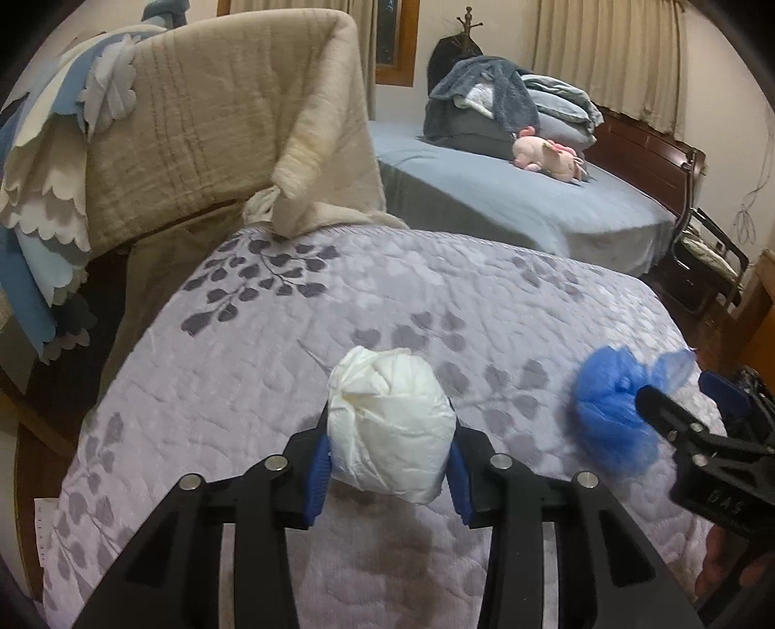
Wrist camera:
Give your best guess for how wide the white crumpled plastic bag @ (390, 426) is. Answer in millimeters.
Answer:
around 44 mm
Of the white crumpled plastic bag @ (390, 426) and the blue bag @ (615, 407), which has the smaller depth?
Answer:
the white crumpled plastic bag
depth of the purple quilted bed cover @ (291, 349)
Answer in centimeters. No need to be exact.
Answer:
around 20 cm
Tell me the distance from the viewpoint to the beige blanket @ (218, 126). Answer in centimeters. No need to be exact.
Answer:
around 25 cm
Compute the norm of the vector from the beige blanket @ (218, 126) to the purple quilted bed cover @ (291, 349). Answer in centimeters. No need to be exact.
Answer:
around 30 cm
